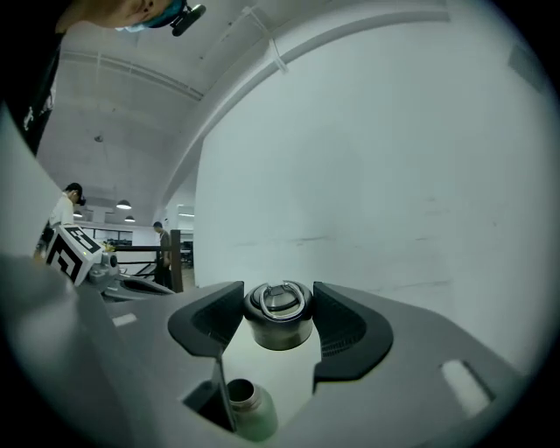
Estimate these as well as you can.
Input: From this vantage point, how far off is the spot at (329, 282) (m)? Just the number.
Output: 0.35
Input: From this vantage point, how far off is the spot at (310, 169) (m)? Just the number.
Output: 0.42
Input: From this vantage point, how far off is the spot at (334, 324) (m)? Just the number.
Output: 0.06
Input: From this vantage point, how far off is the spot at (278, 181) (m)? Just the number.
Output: 0.49
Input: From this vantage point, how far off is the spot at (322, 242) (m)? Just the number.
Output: 0.38
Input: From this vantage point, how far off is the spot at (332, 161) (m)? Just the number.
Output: 0.37
